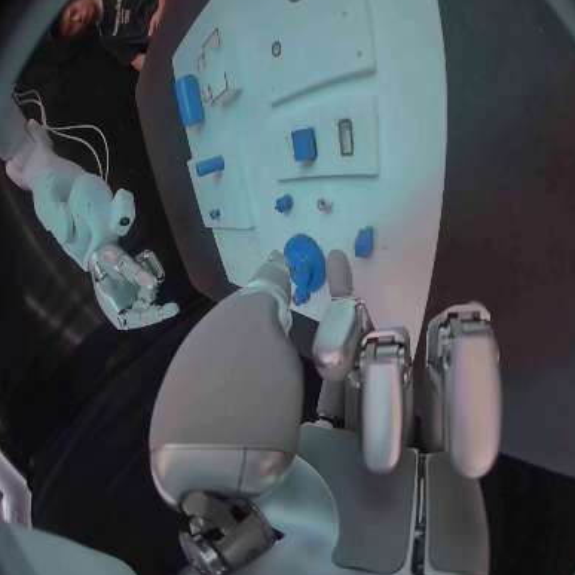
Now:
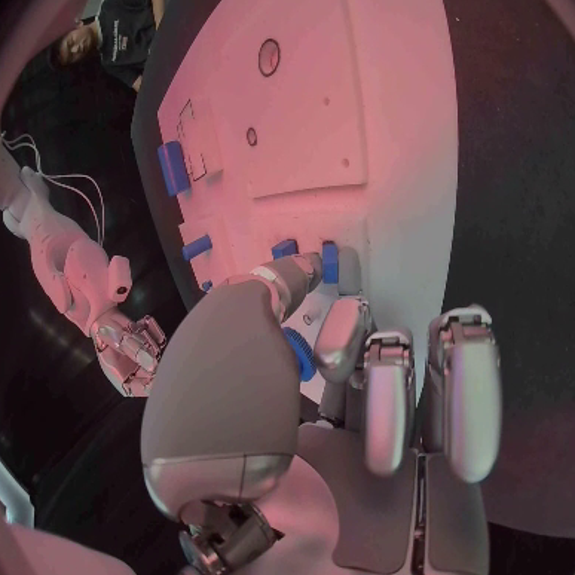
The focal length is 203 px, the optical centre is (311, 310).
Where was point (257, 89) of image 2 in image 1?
[285, 12]
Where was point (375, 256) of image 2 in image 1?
[385, 129]
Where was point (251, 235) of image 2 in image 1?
[267, 141]
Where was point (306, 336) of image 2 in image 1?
[317, 237]
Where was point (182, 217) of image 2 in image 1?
[190, 154]
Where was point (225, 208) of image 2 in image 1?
[240, 126]
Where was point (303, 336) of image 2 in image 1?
[314, 239]
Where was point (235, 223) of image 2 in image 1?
[250, 137]
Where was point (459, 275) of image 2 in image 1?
[458, 137]
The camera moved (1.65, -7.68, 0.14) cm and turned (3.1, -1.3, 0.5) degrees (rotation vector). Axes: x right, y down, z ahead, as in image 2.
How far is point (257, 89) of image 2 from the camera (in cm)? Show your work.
Match in image 1: (285, 12)
Lens distortion: too large to triangulate
Depth ≈ 11.4 cm
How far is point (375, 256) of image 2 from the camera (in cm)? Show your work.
Match in image 1: (385, 129)
Lens distortion: too large to triangulate
Depth ≈ 13.1 cm
